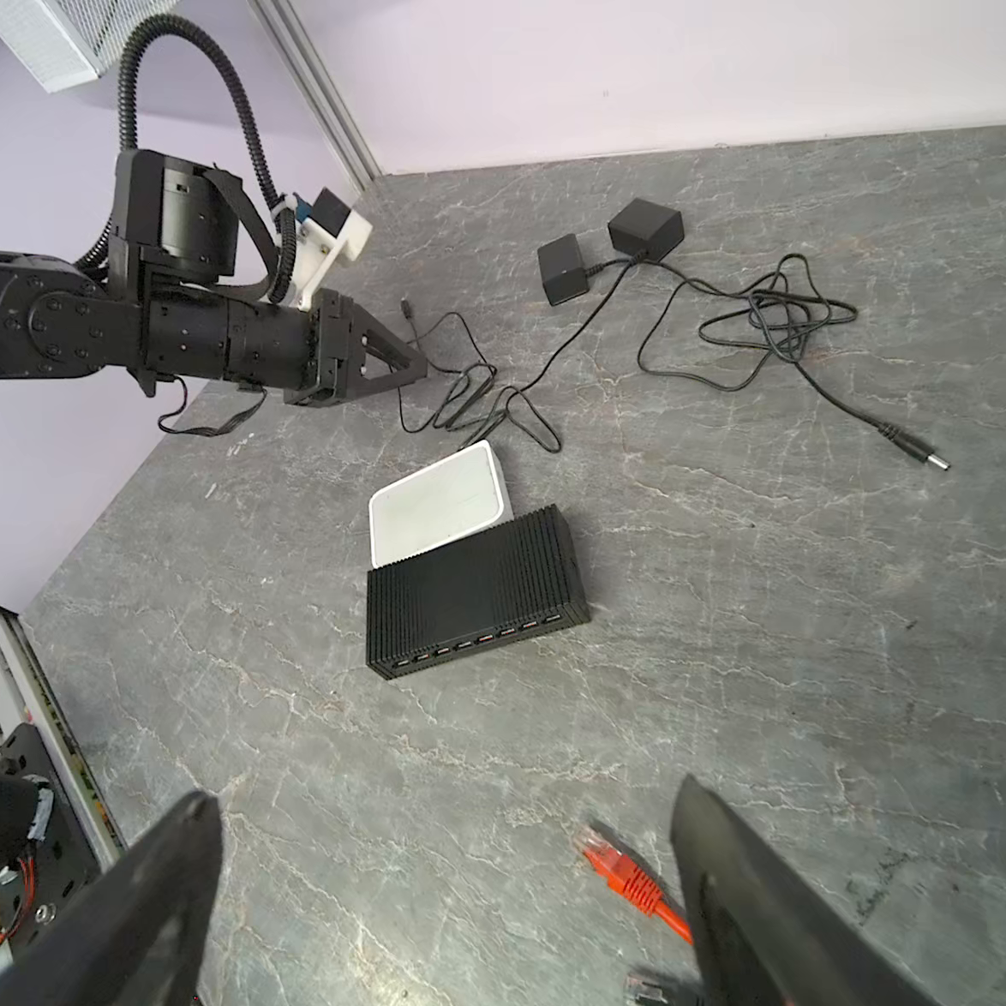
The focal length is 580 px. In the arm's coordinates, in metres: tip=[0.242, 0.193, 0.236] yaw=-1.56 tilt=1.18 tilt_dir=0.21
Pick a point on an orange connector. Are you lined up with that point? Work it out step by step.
Orange connector: at (622, 877)
Going straight down, the gripper lands at: (670, 916)
Error right in the picture ~ -0.016 m
Error up in the picture ~ 0.013 m
Picture right, in the arm's axes = (cos(yaw), sin(yaw)) = (cos(-1.56), sin(-1.56)) = (0.011, -1.000)
Picture up, in the arm's axes = (-sin(yaw), cos(yaw)) = (1.000, 0.011)
Move = error right * picture right + error up * picture up = -0.016 * (0.011, -1.000) + 0.013 * (1.000, 0.011) = (0.013, 0.016) m
Goal = tip + move = (0.242, 0.193) + (0.013, 0.016) = (0.255, 0.209) m
Distance to move = sqrt(0.013**2 + 0.016**2) = 0.021 m
Lined up (within 0.02 m)? 0.021 >= 0.02, so no
